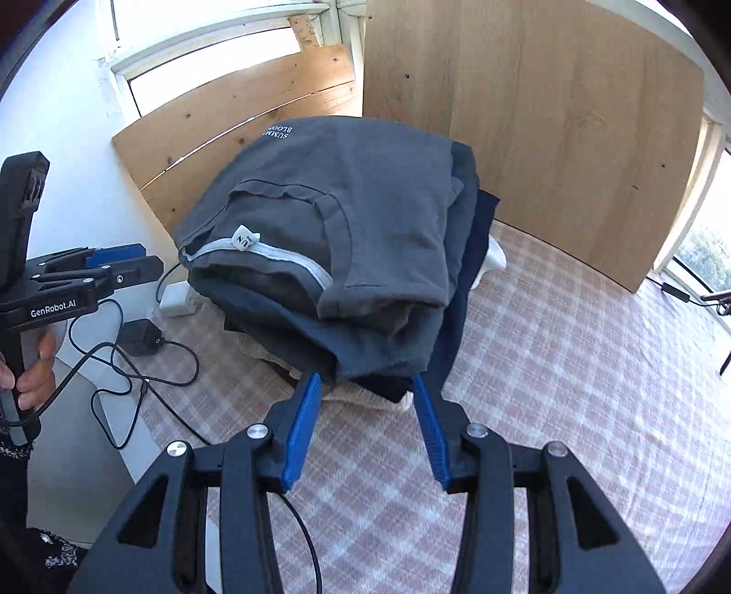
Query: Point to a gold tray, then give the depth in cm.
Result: I don't see any gold tray in this image.
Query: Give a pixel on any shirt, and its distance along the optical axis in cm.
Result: (x=366, y=183), 19.4 cm
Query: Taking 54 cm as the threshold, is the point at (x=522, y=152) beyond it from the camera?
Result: No
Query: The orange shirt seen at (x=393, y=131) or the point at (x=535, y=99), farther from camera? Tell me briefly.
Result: I can't tell, because I don't see any orange shirt.
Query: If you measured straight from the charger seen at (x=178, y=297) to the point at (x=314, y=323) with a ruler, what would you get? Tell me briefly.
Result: The distance of the charger seen at (x=178, y=297) from the point at (x=314, y=323) is about 28.1 cm.
